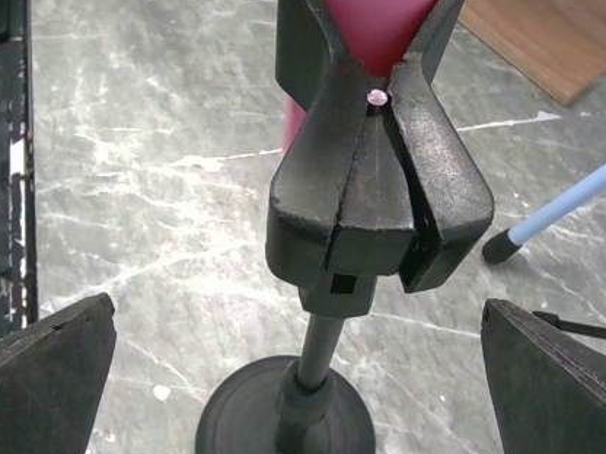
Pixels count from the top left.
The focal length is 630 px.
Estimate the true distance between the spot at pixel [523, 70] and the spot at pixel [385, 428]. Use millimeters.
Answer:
The actual distance between the spot at pixel [523, 70] and the spot at pixel [385, 428] is close to 345 millimeters.
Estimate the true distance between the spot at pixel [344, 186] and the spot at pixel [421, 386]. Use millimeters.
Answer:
The actual distance between the spot at pixel [344, 186] and the spot at pixel [421, 386] is close to 334 millimeters.
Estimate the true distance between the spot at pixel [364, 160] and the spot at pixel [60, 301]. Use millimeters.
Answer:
The actual distance between the spot at pixel [364, 160] and the spot at pixel [60, 301] is close to 359 millimeters.
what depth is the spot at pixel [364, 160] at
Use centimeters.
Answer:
From the viewpoint of this photo, the spot at pixel [364, 160] is 11.5 centimeters away.
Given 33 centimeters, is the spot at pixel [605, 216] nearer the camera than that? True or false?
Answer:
False.
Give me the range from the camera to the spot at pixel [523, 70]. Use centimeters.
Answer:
The spot at pixel [523, 70] lies at roughly 56.2 centimeters from the camera.
